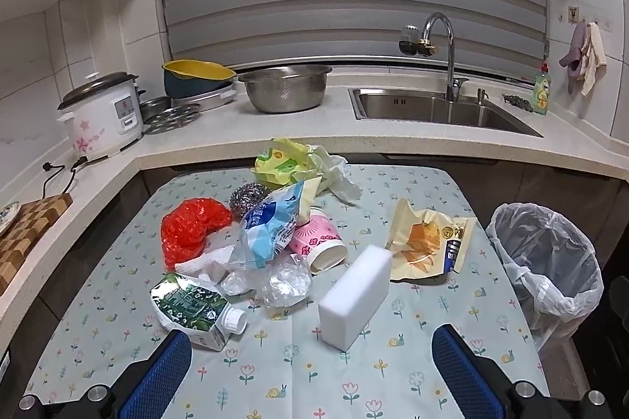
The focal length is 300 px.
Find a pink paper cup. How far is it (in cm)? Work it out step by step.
Location: (317, 243)
Opposite edges: (302, 225), (337, 264)
Size in pixels = sqrt((337 - 302)^2 + (264 - 225)^2) = 52 px
Physical size: about 7.0 cm
Depth = focal length * physical size / size in pixels = 300 * 7.0 / 52 = 40.4 cm
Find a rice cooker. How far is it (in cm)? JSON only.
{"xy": [100, 117], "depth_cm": 59.8}
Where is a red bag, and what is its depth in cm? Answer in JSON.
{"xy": [186, 226], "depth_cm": 40.7}
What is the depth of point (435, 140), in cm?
58.2
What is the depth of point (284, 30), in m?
0.93
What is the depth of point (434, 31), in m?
0.87
